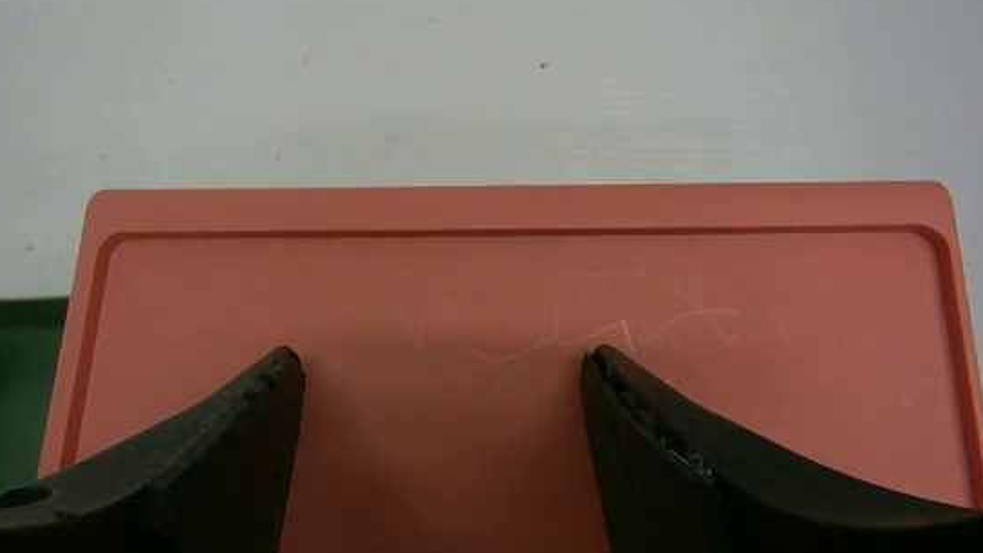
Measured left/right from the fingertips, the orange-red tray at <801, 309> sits 0.08m to the right.
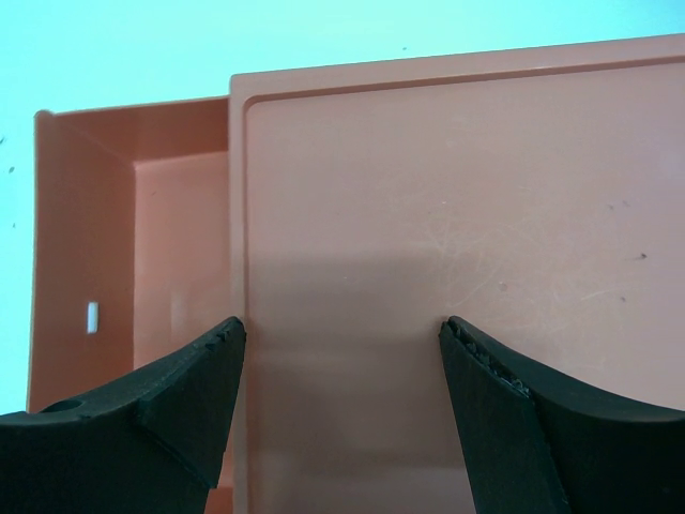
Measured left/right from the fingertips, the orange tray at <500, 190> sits 0.06m to the right.
